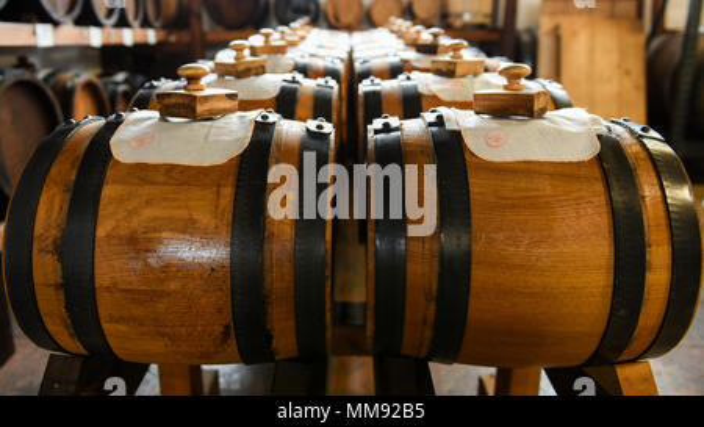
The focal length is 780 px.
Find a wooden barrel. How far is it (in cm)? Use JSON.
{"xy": [283, 102], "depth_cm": 185.1}
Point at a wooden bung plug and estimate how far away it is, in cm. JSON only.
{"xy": [196, 97], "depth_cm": 139.6}
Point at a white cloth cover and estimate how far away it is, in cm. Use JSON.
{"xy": [529, 135], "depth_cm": 134.1}
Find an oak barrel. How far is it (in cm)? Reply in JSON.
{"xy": [423, 99], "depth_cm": 185.2}
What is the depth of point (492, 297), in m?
1.276
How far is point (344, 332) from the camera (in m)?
1.624
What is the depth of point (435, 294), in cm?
128.1
